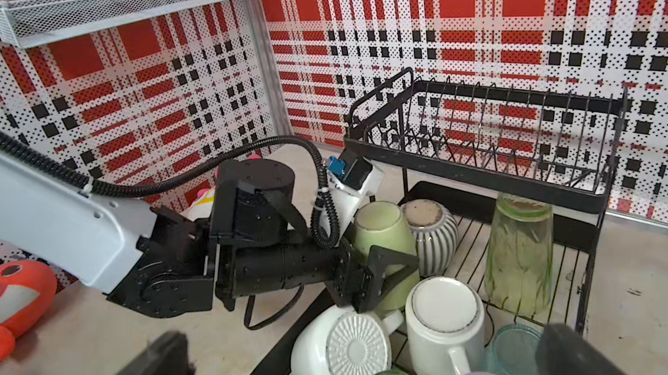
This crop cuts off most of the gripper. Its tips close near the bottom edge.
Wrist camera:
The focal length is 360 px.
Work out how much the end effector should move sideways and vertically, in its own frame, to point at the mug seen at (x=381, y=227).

right by 20 mm; down by 165 mm

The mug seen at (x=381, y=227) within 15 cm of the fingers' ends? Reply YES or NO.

NO

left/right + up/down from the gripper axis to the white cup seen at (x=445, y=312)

right by 87 mm; down by 222 mm

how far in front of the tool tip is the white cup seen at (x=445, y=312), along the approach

210 mm

